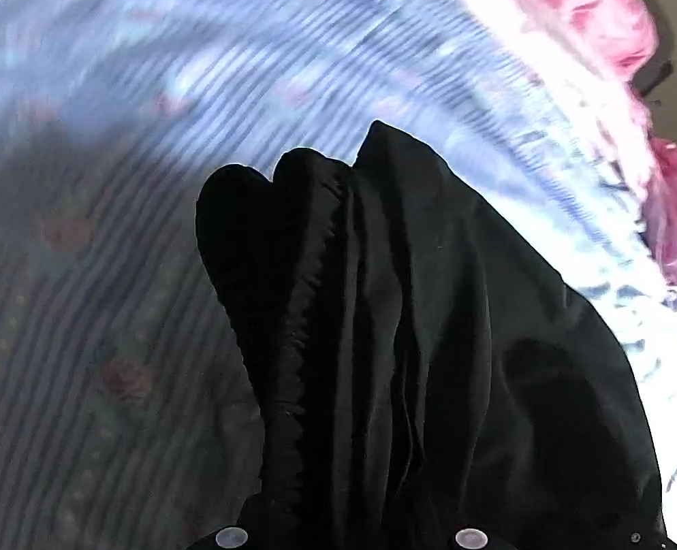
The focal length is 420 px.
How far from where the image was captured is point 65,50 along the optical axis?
166mm

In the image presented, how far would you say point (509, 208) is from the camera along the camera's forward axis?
12.16 inches

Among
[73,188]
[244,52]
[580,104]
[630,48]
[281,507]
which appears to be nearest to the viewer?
[281,507]

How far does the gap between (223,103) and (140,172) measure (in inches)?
2.41

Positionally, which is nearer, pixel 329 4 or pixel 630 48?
pixel 329 4

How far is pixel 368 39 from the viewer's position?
0.289 meters

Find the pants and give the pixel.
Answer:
[424, 369]

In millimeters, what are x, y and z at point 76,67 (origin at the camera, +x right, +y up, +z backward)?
(-134, 116, -168)

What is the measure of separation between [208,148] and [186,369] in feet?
0.351

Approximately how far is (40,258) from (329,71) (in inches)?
7.69

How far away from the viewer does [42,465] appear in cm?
11.6

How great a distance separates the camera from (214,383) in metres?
0.161

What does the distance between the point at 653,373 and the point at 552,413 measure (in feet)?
1.528

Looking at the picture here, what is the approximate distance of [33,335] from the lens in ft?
0.423

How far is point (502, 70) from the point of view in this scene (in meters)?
0.376

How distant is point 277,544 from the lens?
0.249 ft

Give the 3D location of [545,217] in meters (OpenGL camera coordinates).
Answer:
(0.184, 0.059, -0.344)

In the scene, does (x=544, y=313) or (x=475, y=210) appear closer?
(x=475, y=210)
